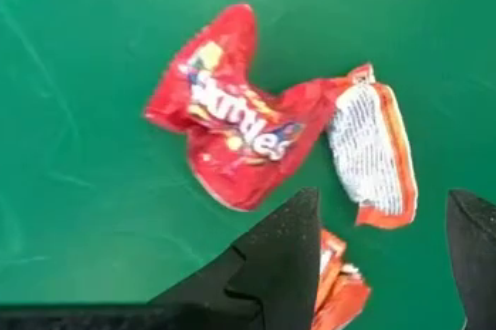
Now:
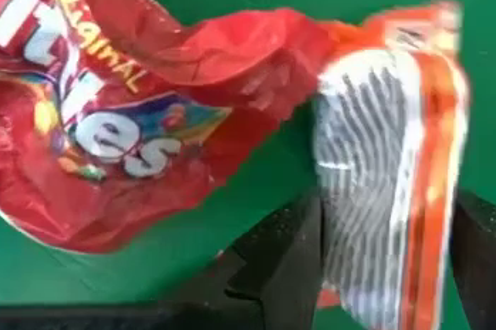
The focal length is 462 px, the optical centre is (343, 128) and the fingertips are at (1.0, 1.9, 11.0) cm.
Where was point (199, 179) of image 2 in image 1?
[292, 160]
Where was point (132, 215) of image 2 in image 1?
[269, 182]
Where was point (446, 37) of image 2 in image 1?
[372, 77]
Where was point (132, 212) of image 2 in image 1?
[269, 181]
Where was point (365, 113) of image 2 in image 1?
[359, 112]
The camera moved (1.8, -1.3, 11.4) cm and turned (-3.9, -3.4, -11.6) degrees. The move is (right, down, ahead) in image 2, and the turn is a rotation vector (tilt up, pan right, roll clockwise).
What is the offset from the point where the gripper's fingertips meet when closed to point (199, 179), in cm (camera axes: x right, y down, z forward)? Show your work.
In image 1: (292, 160)
Lens distortion: small
Corrected for the turn = (292, 160) rotated by (3.9, 3.4, 11.6) degrees = (317, 121)
Shift in x = 317 - 199 = 118 px
Pixels from centre = 317 - 343 = -26 px
Depth = (focal length * move right - pixels from centre * move ahead) / shift = (462 * 1.8 - (-26) * 11.4) / 118 = (831.6 - (-296.4)) / 118 = 1128 / 118 = 9.6 cm
Right of the camera = (x - centre x) * depth / focal length = (199 - 343) * 9.6 / 462 = -3.0 cm
Down from the camera = (y - centre y) * depth / focal length = (179 - 128) * 9.6 / 462 = 1.1 cm
From the fingertips = (right, down, depth) - fingertips = (-3.0, 1.1, 9.6) - (1.0, 1.9, 11.0) = (-4.0, -0.8, -1.4) cm
If I closed now, would that point be between the fingertips? maybe
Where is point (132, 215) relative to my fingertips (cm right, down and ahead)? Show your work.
In image 1: (269, 182)
Lens distortion: small
Corrected for the turn = (269, 182) rotated by (3.9, 3.4, 11.6) degrees = (291, 137)
Shift in x = 291 - 132 = 159 px
Pixels from centre = 291 - 343 = -52 px
Depth = (focal length * move right - pixels from centre * move ahead) / shift = (462 * 1.8 - (-52) * 11.4) / 159 = (831.6 - (-592.8)) / 159 = 1424.4 / 159 = 9.0 cm
Right of the camera = (x - centre x) * depth / focal length = (132 - 343) * 9.0 / 462 = -4.1 cm
Down from the camera = (y - centre y) * depth / focal length = (215 - 128) * 9.0 / 462 = 1.7 cm
From the fingertips = (right, down, depth) - fingertips = (-4.1, 1.7, 9.0) - (1.0, 1.9, 11.0) = (-5.1, -0.2, -2.0) cm
If I closed now, would that point be between the fingertips? no
